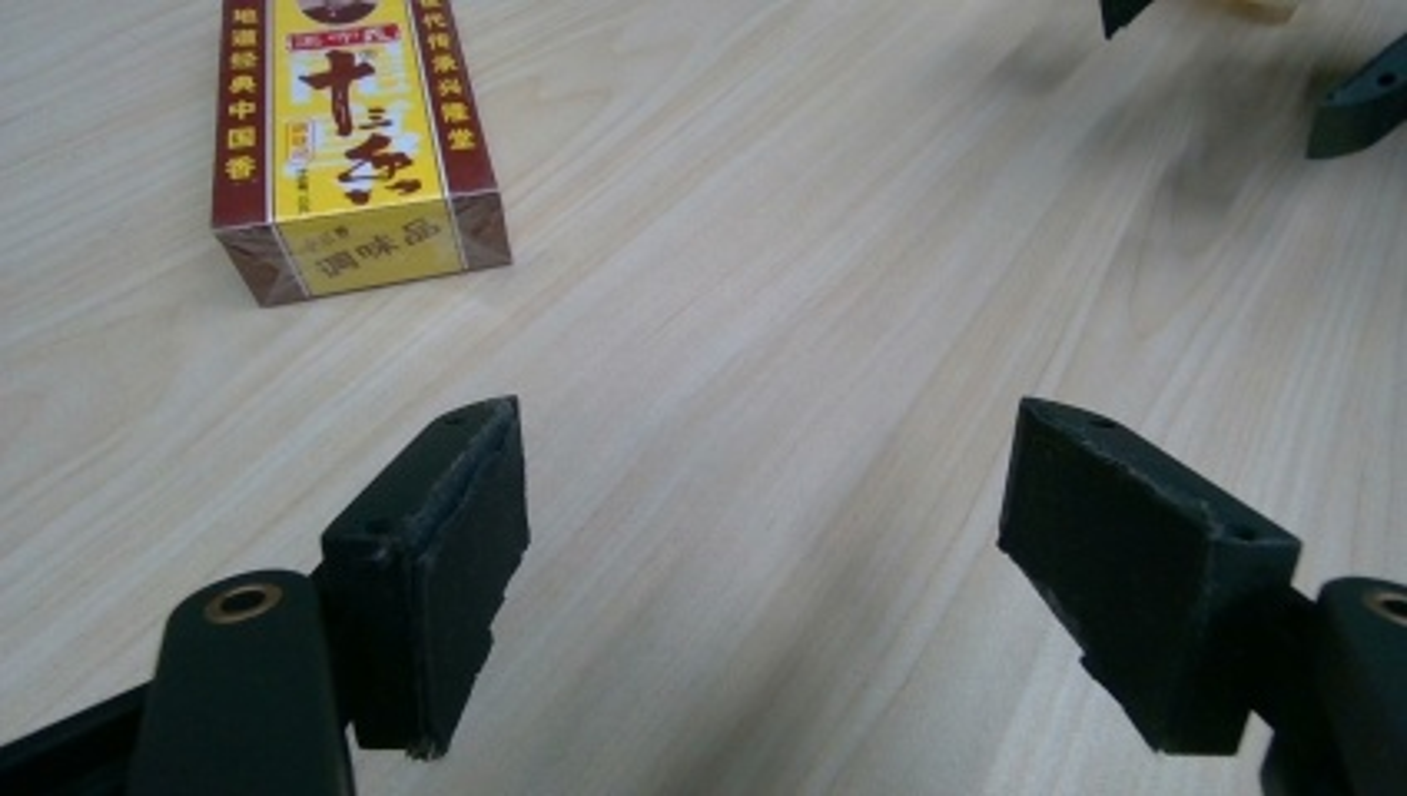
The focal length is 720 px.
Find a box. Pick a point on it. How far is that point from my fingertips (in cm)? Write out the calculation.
Where the fingertips would meet: pixel (765, 446), depth: about 11.4 cm
Box: pixel (353, 140), depth: about 16.6 cm
Ahead = object depth - fingertip depth = 16.6 - 11.4 = 5.2 cm
Right of the fingertips: about -9.1 cm
Down from the fingertips: about -6.7 cm
Straight-line distance = sqrt(ahead^2 + right^2 + down^2) = sqrt(5.2^2 + (-9.1)^2 + (-6.7)^2) = 12.4 cm
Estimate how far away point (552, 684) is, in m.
0.127
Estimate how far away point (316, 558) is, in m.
0.134
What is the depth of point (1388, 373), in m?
0.185
